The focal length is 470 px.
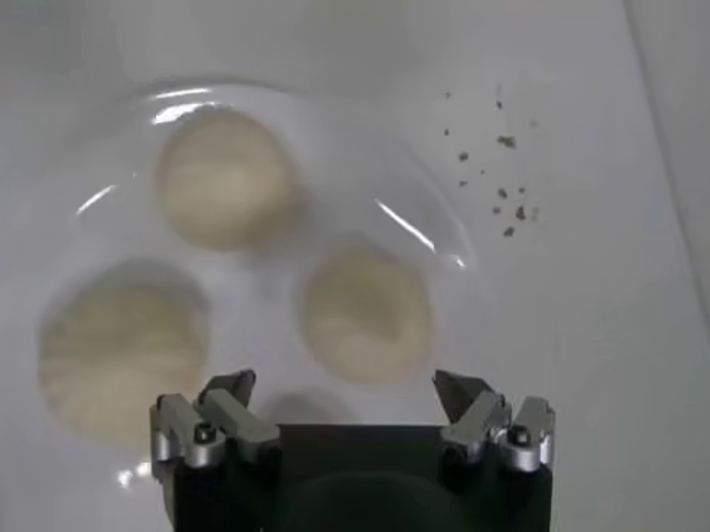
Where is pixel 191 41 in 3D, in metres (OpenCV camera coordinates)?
(-0.108, -0.148, 0.305)

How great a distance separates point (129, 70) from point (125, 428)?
0.219 meters

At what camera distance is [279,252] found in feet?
0.974

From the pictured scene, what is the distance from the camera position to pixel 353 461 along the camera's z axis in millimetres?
147

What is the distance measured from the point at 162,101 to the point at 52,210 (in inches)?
3.44

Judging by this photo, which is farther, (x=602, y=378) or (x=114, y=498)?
(x=602, y=378)

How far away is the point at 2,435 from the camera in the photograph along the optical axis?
0.771ft

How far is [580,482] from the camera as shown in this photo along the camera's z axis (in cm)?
34.5

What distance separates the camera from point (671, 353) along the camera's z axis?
0.386m

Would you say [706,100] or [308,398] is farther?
[706,100]

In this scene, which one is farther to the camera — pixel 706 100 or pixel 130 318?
pixel 706 100

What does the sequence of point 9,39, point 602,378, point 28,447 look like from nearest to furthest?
1. point 28,447
2. point 9,39
3. point 602,378

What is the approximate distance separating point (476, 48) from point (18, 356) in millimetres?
374

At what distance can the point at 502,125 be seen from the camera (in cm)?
36.8

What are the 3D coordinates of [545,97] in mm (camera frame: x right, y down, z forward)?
(151, -134, 385)

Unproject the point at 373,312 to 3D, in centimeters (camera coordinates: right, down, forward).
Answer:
(1.2, 3.0, 30.9)

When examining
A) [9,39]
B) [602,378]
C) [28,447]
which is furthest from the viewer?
[602,378]

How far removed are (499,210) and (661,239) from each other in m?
0.150

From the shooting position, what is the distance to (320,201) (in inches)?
12.04

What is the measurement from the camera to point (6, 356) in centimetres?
24.0

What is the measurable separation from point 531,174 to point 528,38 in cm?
11.4

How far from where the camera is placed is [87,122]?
0.279 meters

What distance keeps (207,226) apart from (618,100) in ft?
1.150
